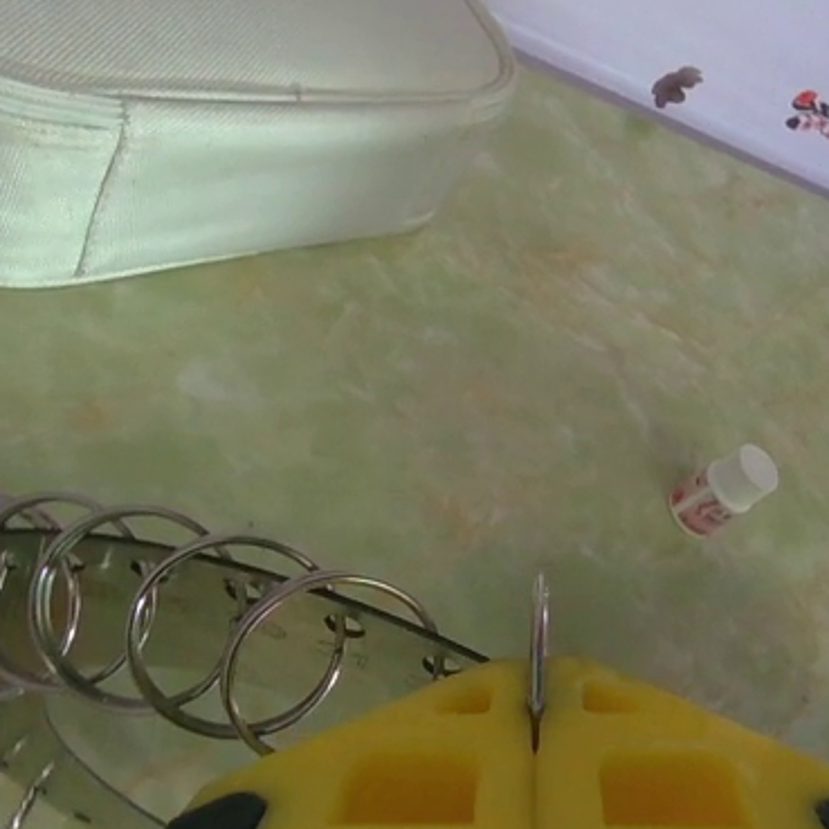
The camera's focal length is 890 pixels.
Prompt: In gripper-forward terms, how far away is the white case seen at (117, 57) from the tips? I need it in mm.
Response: 220 millimetres

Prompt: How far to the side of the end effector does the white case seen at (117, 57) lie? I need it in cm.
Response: 13.4 centimetres left

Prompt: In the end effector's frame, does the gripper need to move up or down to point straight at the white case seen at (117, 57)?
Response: up

